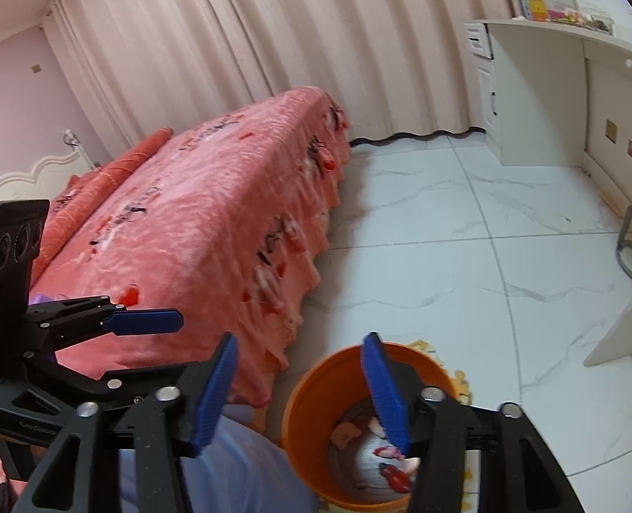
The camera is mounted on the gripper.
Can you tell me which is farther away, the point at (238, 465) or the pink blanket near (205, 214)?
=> the pink blanket near (205, 214)
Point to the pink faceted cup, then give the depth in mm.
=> not found
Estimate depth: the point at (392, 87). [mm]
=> 1374 mm
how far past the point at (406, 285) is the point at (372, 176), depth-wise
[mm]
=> 534 mm
